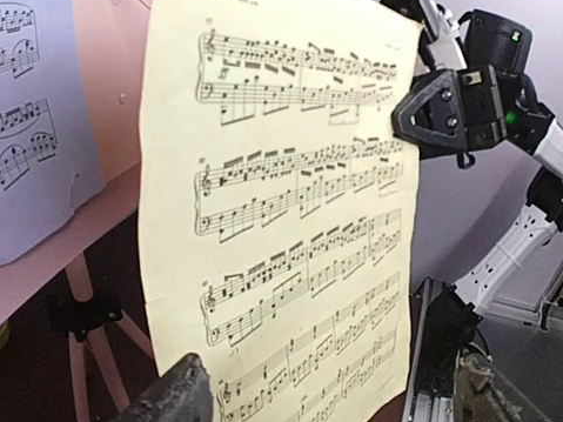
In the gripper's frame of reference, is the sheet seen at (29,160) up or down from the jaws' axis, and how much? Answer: 2.7cm up
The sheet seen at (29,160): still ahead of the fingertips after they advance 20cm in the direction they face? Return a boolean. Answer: false
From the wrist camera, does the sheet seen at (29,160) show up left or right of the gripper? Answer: left
